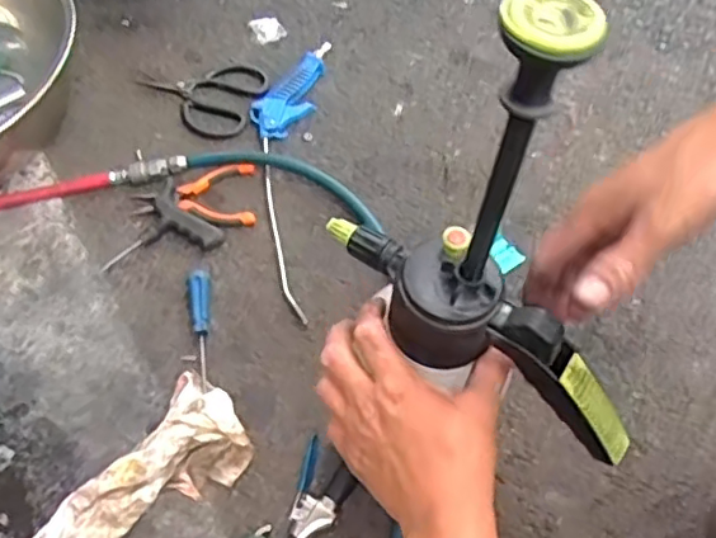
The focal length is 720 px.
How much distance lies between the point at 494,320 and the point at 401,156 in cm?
44.9

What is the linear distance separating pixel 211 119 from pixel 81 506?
0.479 m

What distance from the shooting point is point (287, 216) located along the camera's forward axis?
820 mm

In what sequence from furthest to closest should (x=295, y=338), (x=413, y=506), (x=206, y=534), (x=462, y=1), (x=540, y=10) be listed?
(x=462, y=1) → (x=295, y=338) → (x=206, y=534) → (x=413, y=506) → (x=540, y=10)

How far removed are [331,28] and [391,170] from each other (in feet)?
0.849

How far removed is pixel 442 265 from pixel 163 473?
0.368m

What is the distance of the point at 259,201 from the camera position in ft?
2.742

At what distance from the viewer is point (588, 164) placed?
816 mm

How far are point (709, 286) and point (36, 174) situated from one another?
2.552 feet

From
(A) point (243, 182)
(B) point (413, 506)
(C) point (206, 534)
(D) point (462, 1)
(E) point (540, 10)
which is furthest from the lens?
(D) point (462, 1)

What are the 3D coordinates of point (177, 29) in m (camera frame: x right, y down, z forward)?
(-0.251, -0.332, 1.002)

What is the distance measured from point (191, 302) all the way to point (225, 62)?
1.177ft

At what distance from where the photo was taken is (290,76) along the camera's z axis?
905 millimetres

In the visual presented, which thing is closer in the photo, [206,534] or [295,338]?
[206,534]

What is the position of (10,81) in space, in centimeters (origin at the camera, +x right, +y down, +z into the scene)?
(-46.4, -25.0, 96.4)

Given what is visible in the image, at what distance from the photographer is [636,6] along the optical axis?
930mm

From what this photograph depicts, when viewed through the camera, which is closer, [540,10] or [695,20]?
[540,10]

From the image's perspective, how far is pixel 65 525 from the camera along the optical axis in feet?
2.085

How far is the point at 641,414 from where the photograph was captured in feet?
2.190

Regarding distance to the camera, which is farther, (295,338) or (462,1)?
(462,1)

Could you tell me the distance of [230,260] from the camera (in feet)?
2.636

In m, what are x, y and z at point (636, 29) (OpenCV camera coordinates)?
(0.353, -0.304, 0.915)

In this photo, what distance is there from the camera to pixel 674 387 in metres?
0.682
